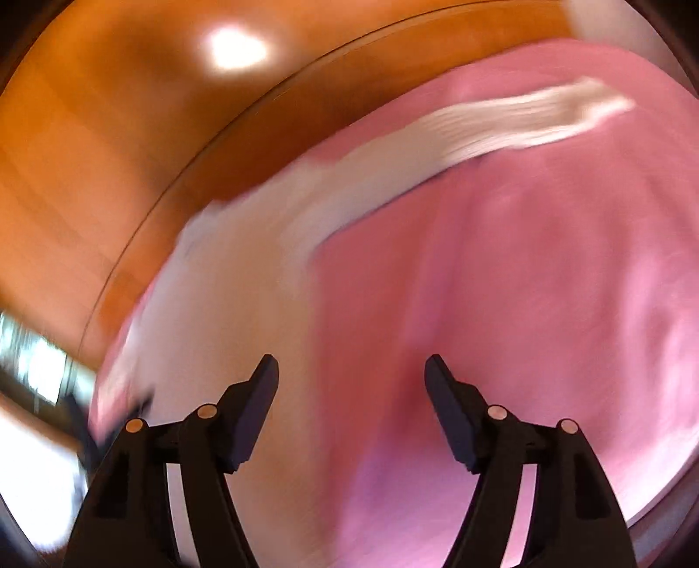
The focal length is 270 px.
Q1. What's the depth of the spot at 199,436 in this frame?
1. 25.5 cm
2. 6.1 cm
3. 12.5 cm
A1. 2

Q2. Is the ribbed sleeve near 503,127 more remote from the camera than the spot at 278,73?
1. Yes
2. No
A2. 2

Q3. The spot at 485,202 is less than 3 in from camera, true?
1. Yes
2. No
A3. 2

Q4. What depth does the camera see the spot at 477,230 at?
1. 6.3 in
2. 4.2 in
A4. 1

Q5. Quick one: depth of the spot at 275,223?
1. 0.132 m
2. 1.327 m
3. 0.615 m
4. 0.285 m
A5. 4

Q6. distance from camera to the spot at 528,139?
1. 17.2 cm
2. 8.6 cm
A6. 1

